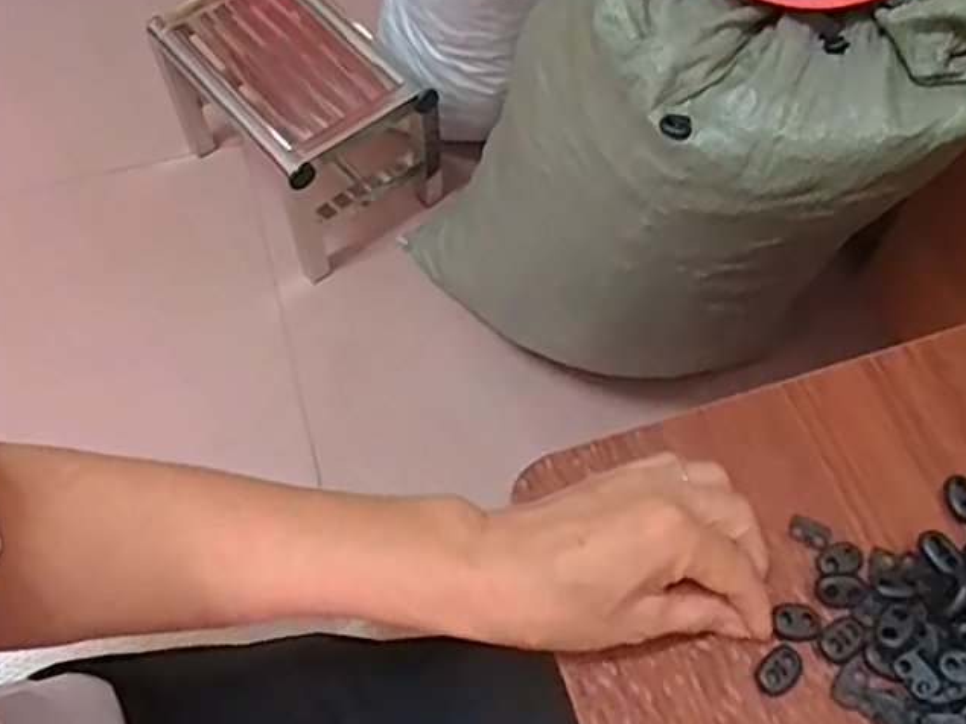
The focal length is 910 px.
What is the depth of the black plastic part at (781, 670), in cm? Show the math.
Opposite edges: (759, 689), (798, 653)
True size: about 2.3 cm
Apparent size = sqrt((798 - 759)^2 + (689 - 653)^2) = 53 px
Distance from the camera = focal length * true size / apparent size = 910 * 2.3 / 53 = 39.5 cm
